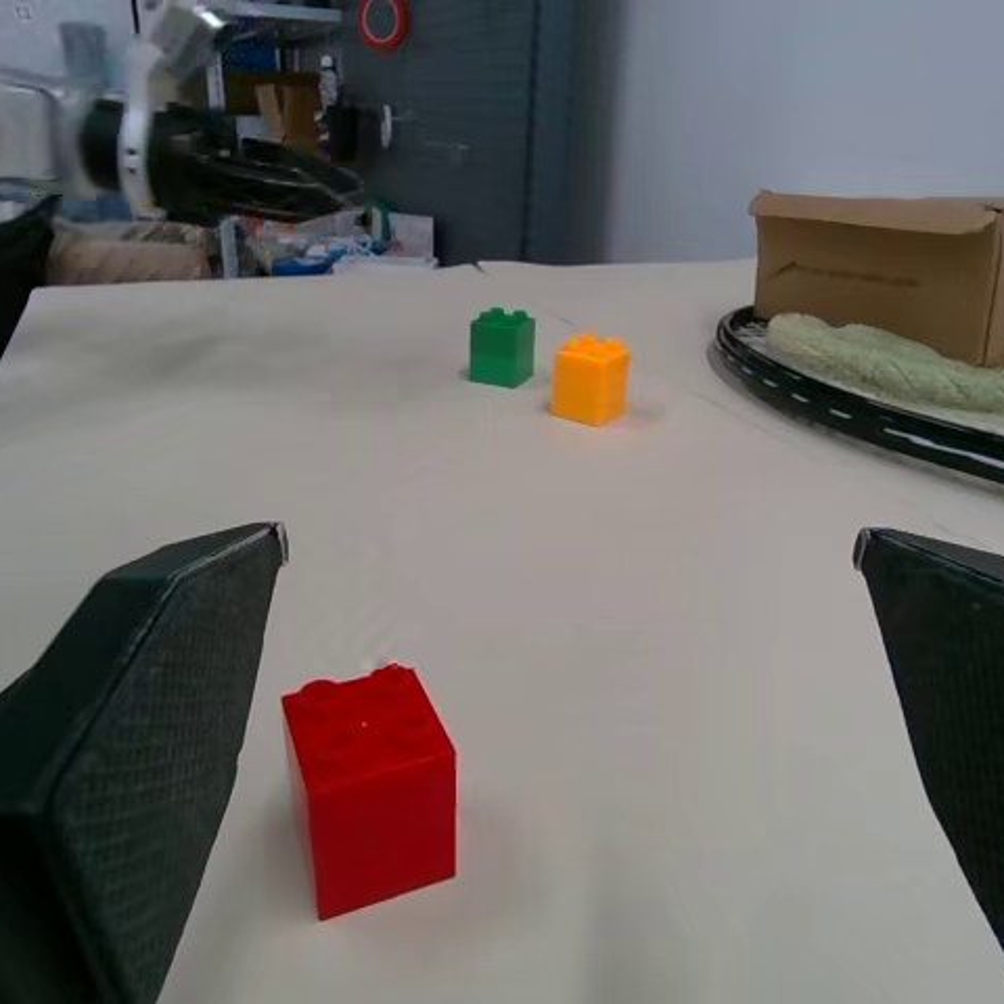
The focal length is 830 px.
The image puts the orange-yellow cube at x=588, y=388 at a depth of 0.440 metres.
The orange-yellow cube at x=588, y=388 measures 0.040 metres across.
From where the picture was taken, the red cube at x=371, y=747 is about 0.169 metres away.
The width across the green cube at x=500, y=335 works out to 0.040 metres.
Taking depth into account, the orange-yellow cube at x=588, y=388 and the red cube at x=371, y=747 are 0.300 metres apart.
The green cube at x=500, y=335 has a depth from the camera of 0.487 metres.
